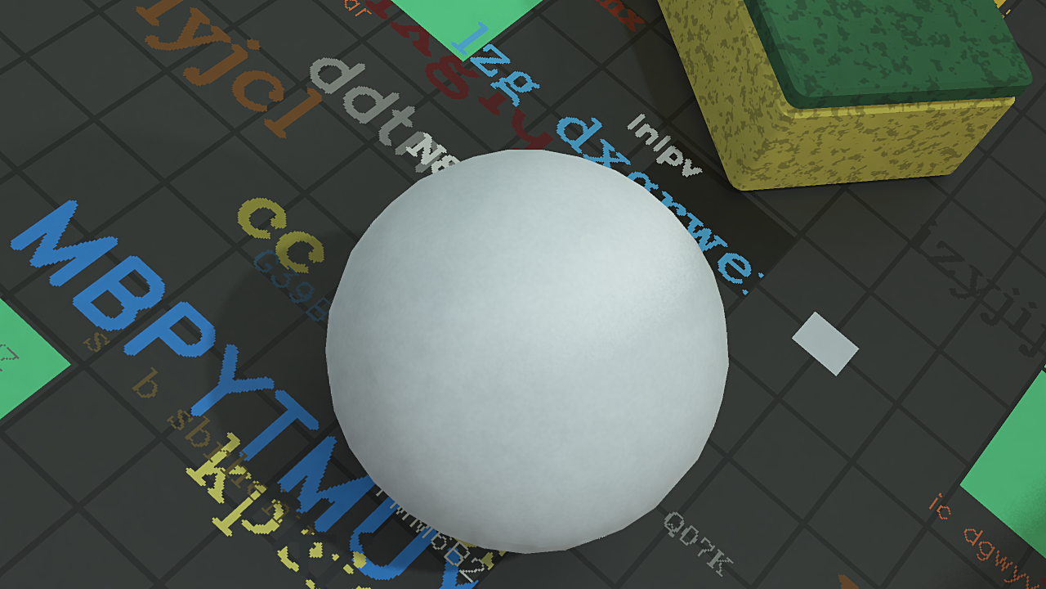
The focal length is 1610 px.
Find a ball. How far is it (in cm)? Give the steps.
Location: (527, 351)
Edges: (394, 500), (659, 200)
Apparent span = √((659 - 394)² + (500 - 200)²) = 400 px
Real span ≈ 6.4 cm
Depth = focal length × real span / apparent span = 1610 × 6.4 / 400 = 25.8 cm
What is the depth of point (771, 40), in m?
0.324
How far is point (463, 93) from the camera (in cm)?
33.8
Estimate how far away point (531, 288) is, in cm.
23.8
